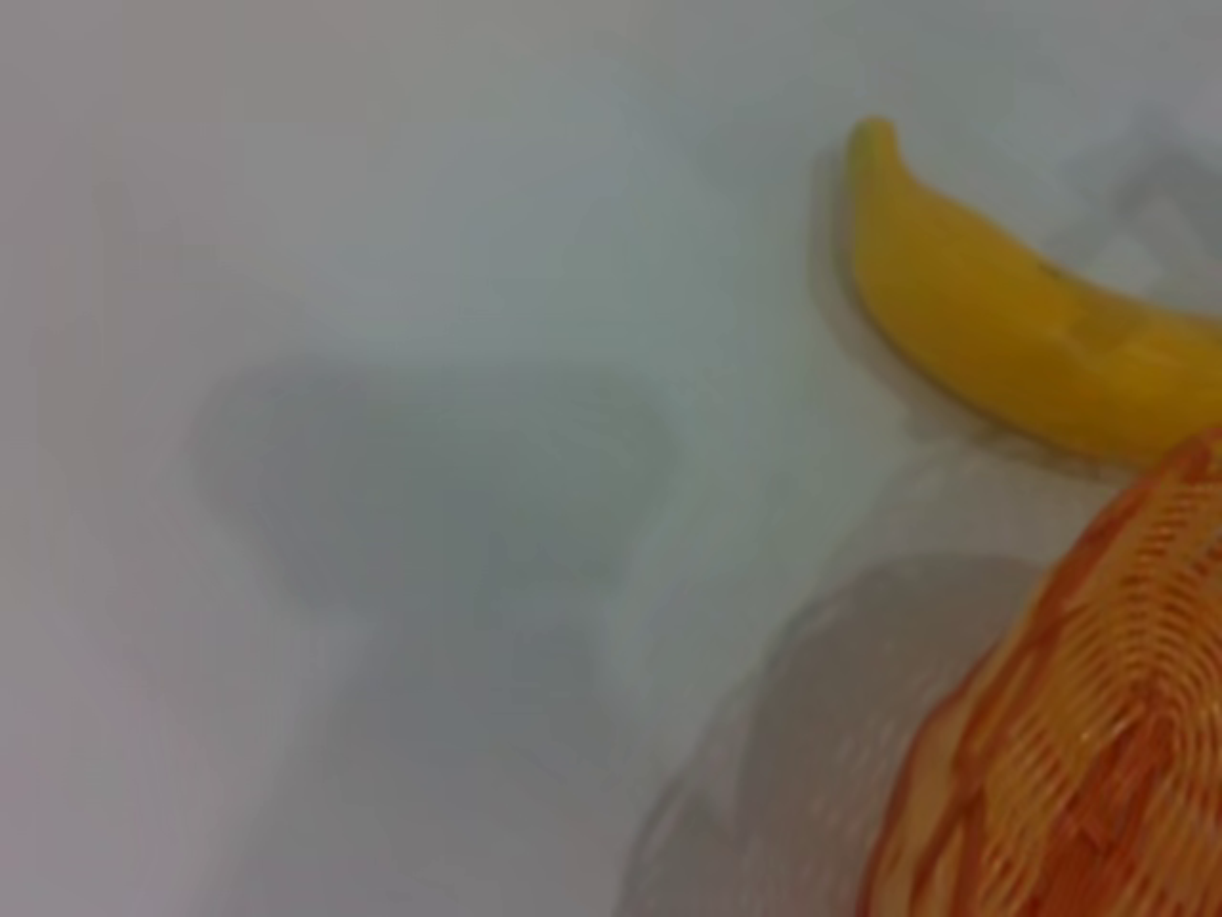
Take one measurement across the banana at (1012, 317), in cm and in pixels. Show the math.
True size ≈ 4.2 cm
Opposite edges: (962, 402), (1047, 261)
Apparent size = √((1047 − 962)² + (402 − 261)²) = 165 px
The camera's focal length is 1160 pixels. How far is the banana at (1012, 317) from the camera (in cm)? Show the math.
Distance = focal length × true size / apparent size = 1160 × 4.2 / 165 = 29.5 cm
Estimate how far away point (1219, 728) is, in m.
0.265
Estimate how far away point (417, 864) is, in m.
0.226
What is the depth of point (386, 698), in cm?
23.9
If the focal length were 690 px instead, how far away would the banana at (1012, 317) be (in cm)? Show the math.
Distance = focal length × true size / apparent size = 690 × 4.2 / 165 = 17.6 cm
